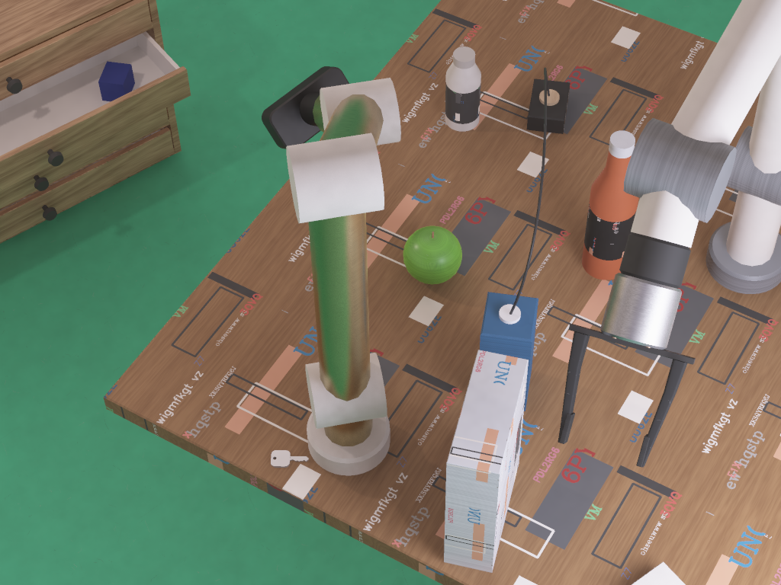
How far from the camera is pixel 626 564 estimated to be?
1.80 metres

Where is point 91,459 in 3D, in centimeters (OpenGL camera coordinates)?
(-51.6, -28.9, -274.8)

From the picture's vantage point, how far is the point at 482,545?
175.7 centimetres

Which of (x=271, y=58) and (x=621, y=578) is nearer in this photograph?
(x=621, y=578)

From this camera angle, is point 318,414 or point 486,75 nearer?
point 318,414

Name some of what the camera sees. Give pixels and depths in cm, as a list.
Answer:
- key [284, 458]: 189.4 cm

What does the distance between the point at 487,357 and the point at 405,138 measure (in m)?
0.58

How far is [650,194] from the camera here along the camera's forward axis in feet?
5.03

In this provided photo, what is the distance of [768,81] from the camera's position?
178.3 centimetres

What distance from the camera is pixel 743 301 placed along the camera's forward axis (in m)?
2.04

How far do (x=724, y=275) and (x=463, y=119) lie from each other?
1.412ft

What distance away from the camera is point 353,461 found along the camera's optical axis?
1.86 meters

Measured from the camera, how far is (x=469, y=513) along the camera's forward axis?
1.71 meters

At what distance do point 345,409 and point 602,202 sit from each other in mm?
425

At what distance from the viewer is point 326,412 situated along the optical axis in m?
1.79

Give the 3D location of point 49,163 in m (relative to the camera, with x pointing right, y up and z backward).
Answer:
(-0.602, 0.228, -2.805)

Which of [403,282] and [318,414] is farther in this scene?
[403,282]

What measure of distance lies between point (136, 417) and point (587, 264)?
60.6cm
